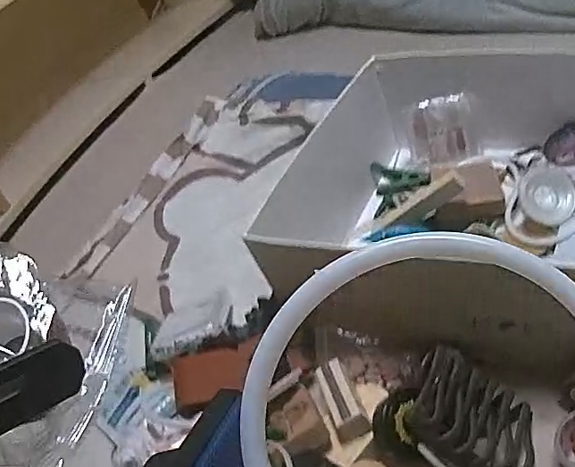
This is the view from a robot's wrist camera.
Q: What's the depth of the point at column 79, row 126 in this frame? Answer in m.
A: 0.858 metres
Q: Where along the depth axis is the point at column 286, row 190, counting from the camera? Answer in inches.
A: 16.8 inches
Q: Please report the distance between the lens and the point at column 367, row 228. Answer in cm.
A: 50.4 centimetres
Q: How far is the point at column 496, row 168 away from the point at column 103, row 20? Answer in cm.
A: 93.8 centimetres
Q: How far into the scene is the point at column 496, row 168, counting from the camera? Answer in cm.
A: 49.7 centimetres
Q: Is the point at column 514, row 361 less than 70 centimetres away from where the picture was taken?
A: yes
